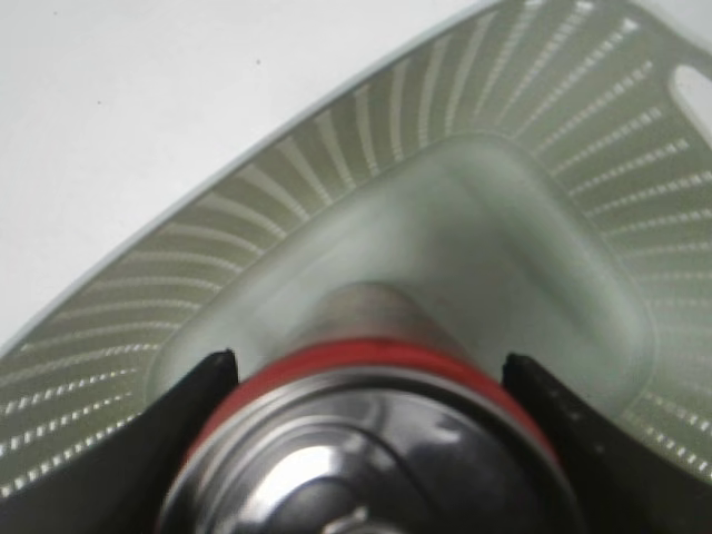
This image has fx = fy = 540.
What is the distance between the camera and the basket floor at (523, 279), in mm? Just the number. 193
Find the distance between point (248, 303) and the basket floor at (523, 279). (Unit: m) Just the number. 0.097
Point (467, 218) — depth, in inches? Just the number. 7.6
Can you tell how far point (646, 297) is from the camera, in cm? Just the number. 19.3
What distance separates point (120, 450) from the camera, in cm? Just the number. 8.1
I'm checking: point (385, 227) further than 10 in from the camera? Nope
